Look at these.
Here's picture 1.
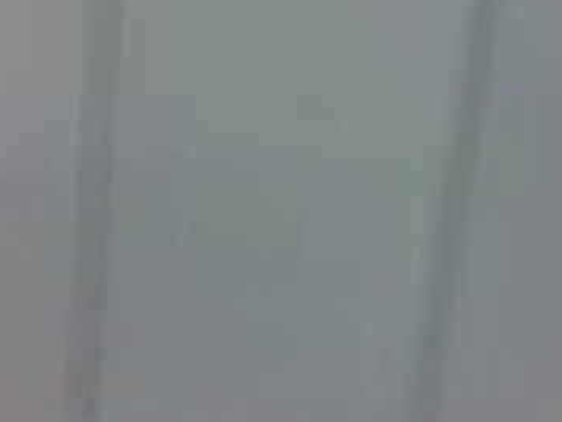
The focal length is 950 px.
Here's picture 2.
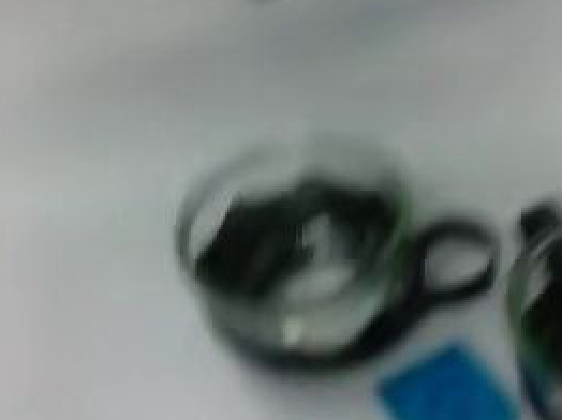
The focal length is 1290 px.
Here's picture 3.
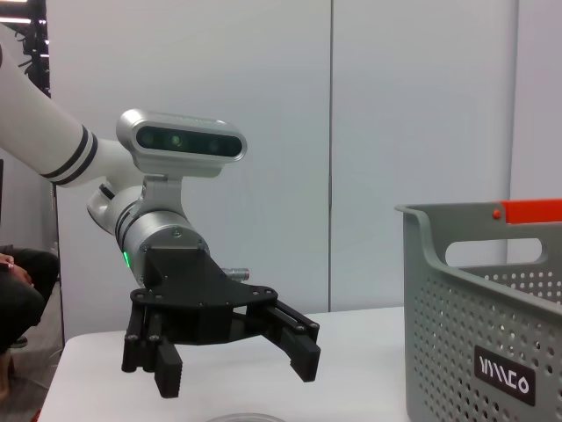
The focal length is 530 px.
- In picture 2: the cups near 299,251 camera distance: 46 cm
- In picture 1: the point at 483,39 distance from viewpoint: 59 cm
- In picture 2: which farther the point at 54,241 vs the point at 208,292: the point at 54,241
